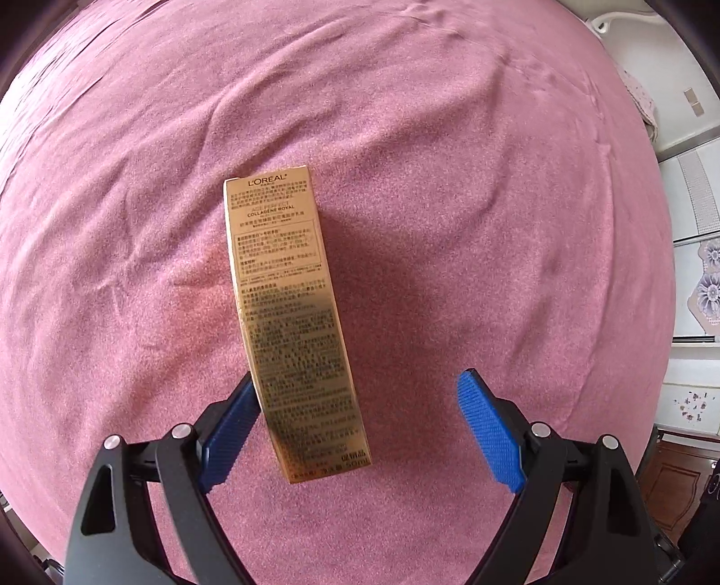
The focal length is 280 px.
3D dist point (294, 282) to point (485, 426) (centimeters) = 8.3
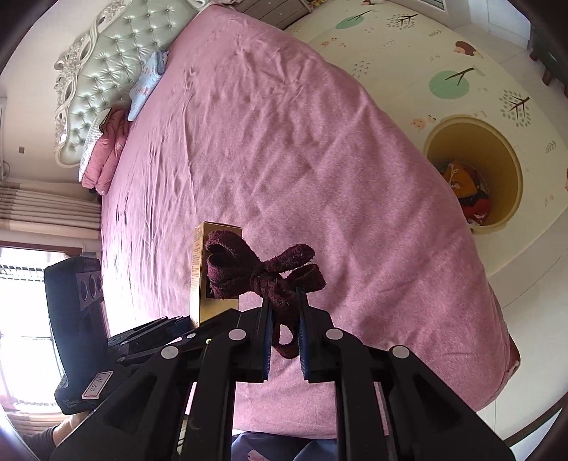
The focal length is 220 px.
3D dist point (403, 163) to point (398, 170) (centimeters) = 1.2
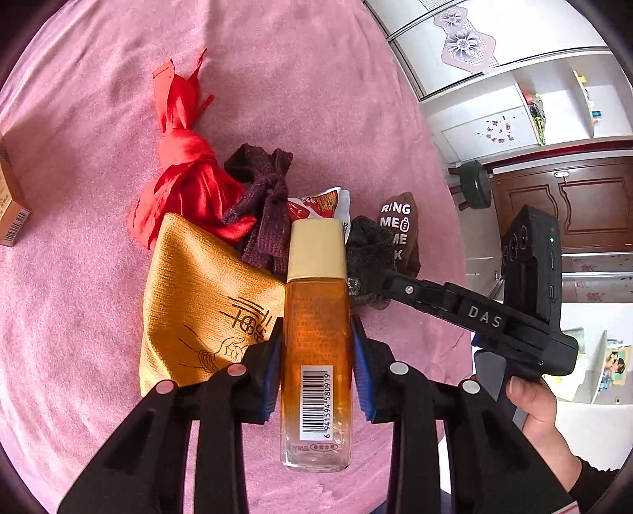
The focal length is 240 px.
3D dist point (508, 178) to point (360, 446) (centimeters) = 280.8
